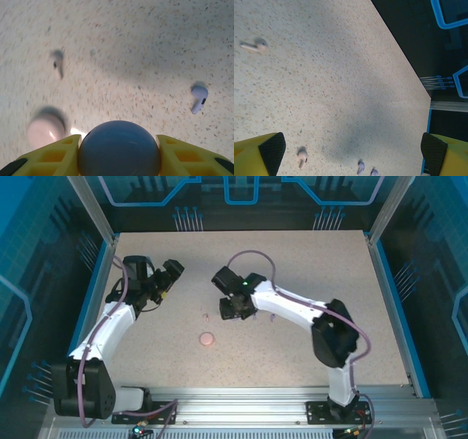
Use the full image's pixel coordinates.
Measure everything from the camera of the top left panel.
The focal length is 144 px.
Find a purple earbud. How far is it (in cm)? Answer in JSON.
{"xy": [199, 98], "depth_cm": 16.0}
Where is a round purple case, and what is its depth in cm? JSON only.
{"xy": [118, 147], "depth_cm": 7.6}
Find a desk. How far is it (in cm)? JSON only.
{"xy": [146, 36], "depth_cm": 16.8}
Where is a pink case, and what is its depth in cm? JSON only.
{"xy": [45, 129], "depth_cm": 17.8}
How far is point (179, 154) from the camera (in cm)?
6.9
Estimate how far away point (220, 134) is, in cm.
17.2
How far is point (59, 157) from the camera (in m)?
0.071
